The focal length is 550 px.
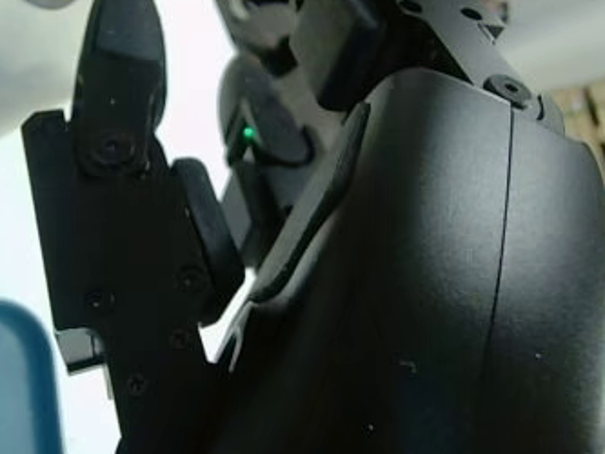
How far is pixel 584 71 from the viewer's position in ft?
10.82

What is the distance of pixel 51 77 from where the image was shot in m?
0.12

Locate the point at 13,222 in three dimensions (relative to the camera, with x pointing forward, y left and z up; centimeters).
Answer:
(28.0, 15.6, 0.2)

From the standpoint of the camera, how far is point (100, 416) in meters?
0.31

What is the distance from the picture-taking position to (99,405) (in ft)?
1.03

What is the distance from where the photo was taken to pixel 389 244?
64 millimetres

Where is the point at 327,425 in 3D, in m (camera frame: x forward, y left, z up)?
(0.057, -0.002, -0.020)

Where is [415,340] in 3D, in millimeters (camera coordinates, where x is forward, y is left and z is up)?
(61, -12, -12)

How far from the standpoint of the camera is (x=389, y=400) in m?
0.06

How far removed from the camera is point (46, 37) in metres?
0.12

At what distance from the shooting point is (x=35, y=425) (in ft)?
0.87

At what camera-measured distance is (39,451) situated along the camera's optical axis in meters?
0.26
